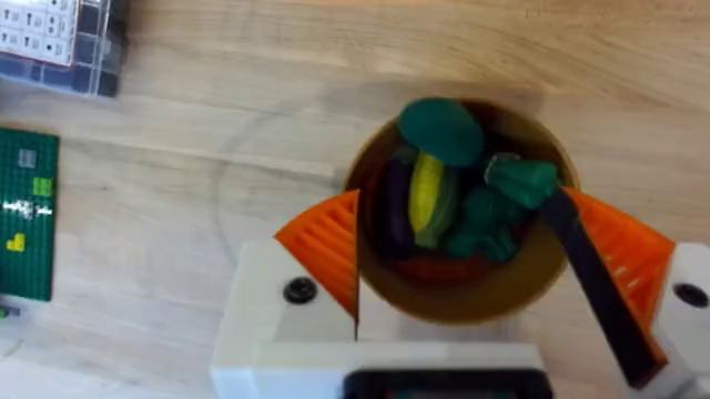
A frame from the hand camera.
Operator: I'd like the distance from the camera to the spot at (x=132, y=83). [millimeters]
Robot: 309
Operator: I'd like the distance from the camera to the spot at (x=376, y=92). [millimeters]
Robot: 280
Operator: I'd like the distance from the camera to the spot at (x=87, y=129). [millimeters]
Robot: 320
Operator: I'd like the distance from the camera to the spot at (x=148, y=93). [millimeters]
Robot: 307
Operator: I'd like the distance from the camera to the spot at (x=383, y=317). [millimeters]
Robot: 303
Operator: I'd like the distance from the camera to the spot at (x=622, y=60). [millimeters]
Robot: 253
